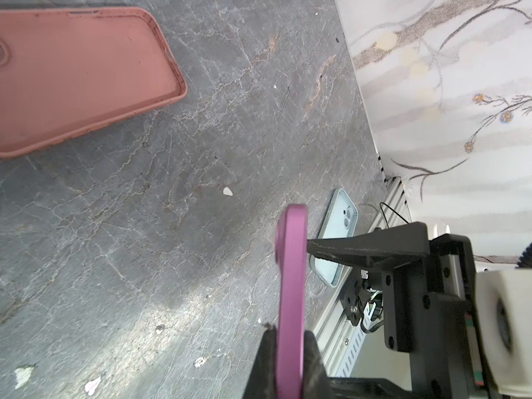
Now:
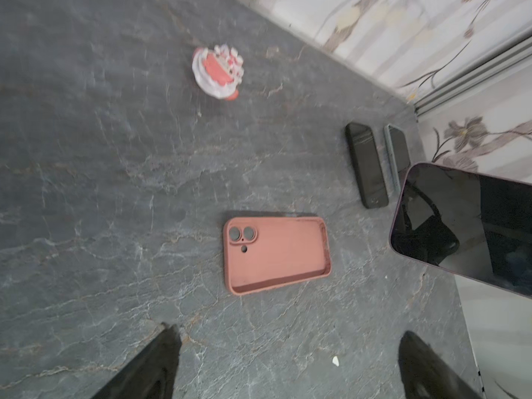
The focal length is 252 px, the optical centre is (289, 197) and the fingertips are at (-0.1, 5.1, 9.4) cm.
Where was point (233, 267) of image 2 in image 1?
out of view
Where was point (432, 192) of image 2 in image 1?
out of view
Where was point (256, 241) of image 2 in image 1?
[12, 63]
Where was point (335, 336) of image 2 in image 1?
[220, 167]
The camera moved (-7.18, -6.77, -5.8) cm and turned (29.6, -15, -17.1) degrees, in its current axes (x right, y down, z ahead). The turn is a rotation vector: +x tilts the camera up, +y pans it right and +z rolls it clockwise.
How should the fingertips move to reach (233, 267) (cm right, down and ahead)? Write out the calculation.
Match in image 1: out of view, so can't triangulate
Estimated depth: about 26.3 cm
Right of the camera: about -5.8 cm
Down from the camera: about 6.8 cm
Offset = (right, down, depth) - fingertips = (-5.8, 6.8, 26.3) - (-0.1, 5.1, 9.4) = (-5.7, 1.7, 16.9) cm
Is that point where the fingertips would close? no
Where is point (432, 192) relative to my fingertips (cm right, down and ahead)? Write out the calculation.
Match in image 1: out of view, so can't triangulate
Estimated depth: about 19.3 cm
Right of the camera = (x - centre x) * depth / focal length = (432 - 289) * 19.3 / 252 = 11.0 cm
Down from the camera = (y - centre y) * depth / focal length = (192 - 197) * 19.3 / 252 = -0.4 cm
Offset = (right, down, depth) - fingertips = (11.0, -0.4, 19.3) - (-0.1, 5.1, 9.4) = (11.1, -5.5, 9.9) cm
Is that point where the fingertips would close? no
